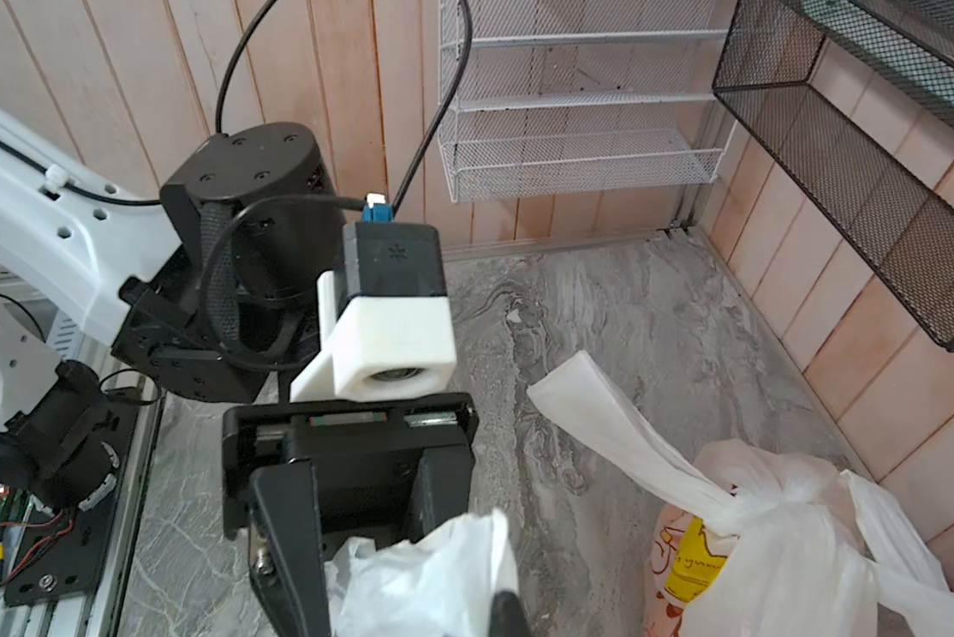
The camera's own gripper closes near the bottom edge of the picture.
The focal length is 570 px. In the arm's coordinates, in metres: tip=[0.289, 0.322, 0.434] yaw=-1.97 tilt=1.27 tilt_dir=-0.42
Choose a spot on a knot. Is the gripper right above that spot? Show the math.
Knot: at (756, 501)
Spot straight below the gripper: below the picture
Offset right in the picture ~ 0.178 m
Offset up in the picture ~ 0.146 m
Picture right, in the arm's axes = (cos(yaw), sin(yaw)) = (cos(-1.97), sin(-1.97)) = (-0.389, -0.921)
Picture up, in the arm's axes = (-sin(yaw), cos(yaw)) = (0.921, -0.389)
Move = offset right * picture right + offset up * picture up = 0.178 * (-0.389, -0.921) + 0.146 * (0.921, -0.389) = (0.065, -0.221) m
New position = tip + move = (0.289, 0.322) + (0.065, -0.221) = (0.354, 0.101) m
Distance to move = sqrt(0.065**2 + (-0.221)**2) = 0.230 m
Lined up (within 0.02 m)? 0.230 >= 0.02, so no
